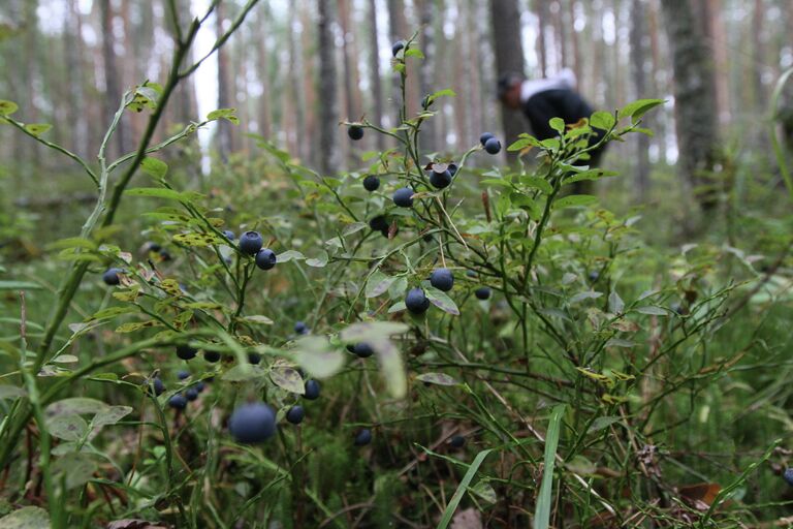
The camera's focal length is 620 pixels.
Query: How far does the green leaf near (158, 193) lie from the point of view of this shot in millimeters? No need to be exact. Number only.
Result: 157
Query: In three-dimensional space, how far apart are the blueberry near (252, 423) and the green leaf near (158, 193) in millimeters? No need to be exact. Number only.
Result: 75
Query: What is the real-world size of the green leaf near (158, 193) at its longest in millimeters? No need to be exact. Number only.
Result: 17
